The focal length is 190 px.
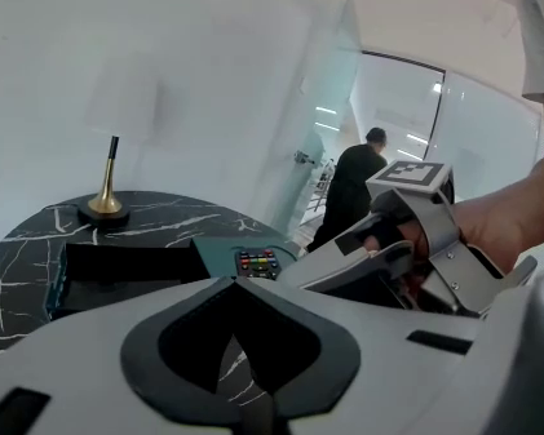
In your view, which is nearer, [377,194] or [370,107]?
[377,194]

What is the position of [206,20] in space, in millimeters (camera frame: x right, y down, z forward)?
(-190, -647, 414)

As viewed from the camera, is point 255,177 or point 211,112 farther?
point 255,177

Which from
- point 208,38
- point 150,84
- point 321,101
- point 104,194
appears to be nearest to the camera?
point 150,84

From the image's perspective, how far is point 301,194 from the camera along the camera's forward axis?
6.018ft

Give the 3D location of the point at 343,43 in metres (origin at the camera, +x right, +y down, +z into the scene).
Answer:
(0.675, -1.407, 1.233)

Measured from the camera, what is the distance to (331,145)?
75.20 inches

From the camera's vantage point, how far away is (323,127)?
62.40 inches

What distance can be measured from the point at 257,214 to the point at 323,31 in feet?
4.471

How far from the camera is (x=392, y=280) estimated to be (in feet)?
0.472

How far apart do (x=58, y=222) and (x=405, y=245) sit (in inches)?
21.67

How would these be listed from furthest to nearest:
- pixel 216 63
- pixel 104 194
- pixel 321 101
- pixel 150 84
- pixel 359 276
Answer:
pixel 321 101 > pixel 216 63 > pixel 104 194 > pixel 150 84 > pixel 359 276

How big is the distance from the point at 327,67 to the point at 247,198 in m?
1.162

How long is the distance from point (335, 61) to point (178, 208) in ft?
5.314

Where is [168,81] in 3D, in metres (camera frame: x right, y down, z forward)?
(-0.308, -0.413, 0.448)

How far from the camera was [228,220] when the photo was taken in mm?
662

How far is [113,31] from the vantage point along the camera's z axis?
24.1cm

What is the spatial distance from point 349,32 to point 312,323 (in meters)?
2.153

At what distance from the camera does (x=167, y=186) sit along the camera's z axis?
0.649 m

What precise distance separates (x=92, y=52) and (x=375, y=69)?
8.559 ft

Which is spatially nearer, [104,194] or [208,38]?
[104,194]

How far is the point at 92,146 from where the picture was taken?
0.359 meters

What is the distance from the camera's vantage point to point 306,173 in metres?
1.733
